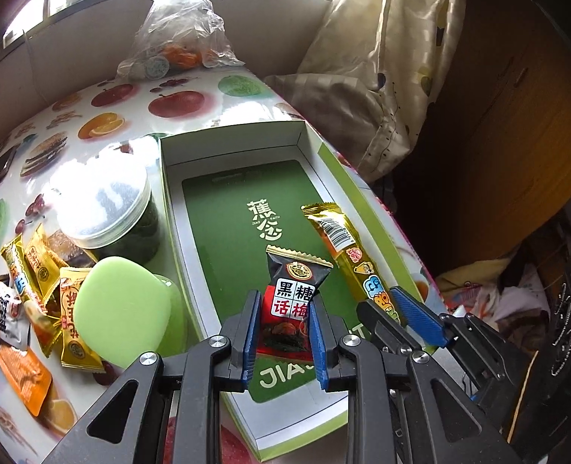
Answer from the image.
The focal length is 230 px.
how far away is the bench at (107, 107) from the camera in this shot
Tell me briefly.
Close to 0.241m.
how far away is point (209, 131) from the camera in this shot
Tell me briefly.
Close to 0.185m.
how far away is point (344, 192) from the camera in this shot
Tell me briefly.
Close to 0.201m.
how far away is point (184, 299) from the camera in this shot
Tell me briefly.
Close to 0.116m.
how far away is point (236, 354) from the camera in this shot
Tell me briefly.
Close to 0.072m.
how far away is point (219, 233) from the camera in this shot
Tell me briefly.
Close to 0.174m.
